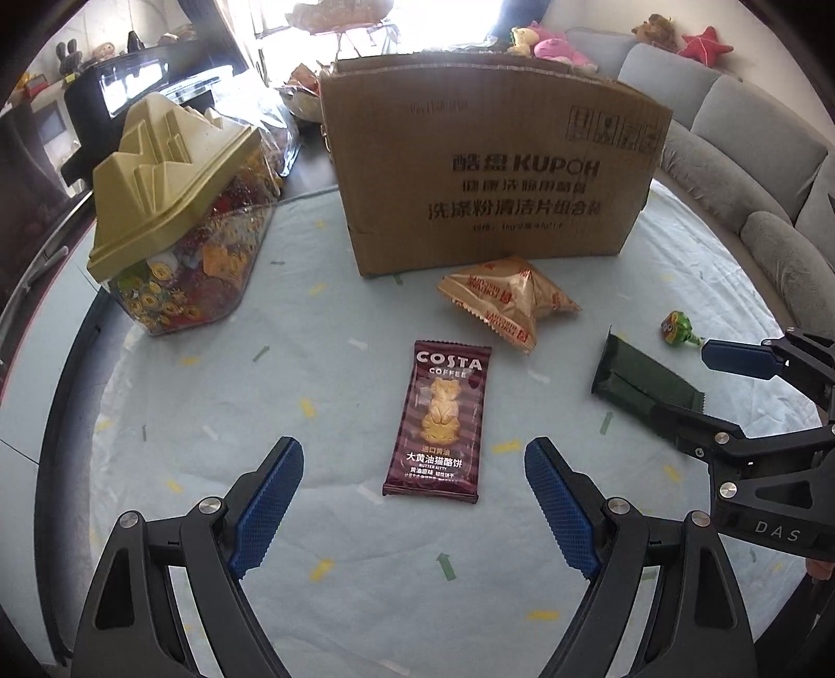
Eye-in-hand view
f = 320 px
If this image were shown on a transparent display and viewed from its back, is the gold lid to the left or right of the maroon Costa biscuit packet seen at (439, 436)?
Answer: right
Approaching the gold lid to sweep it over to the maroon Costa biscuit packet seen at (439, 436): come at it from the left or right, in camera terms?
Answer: left
